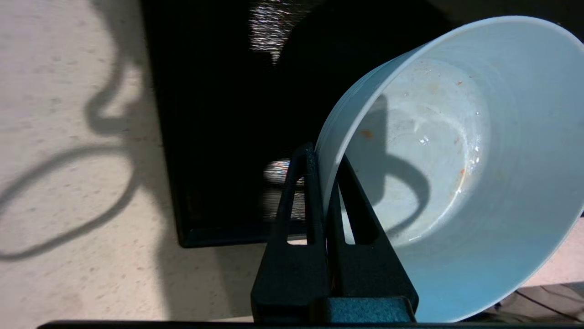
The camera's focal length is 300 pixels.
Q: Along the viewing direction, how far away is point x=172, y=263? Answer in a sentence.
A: It's roughly 222 millimeters from the lens.
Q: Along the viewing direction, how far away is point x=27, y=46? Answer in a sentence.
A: It's roughly 156 millimeters from the lens.
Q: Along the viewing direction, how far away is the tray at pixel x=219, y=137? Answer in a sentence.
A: It's roughly 185 millimeters from the lens.
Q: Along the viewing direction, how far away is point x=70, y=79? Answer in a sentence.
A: It's roughly 165 millimeters from the lens.
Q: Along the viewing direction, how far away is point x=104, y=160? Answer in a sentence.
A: It's roughly 185 millimeters from the lens.
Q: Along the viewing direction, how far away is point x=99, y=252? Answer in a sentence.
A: It's roughly 209 millimeters from the lens.
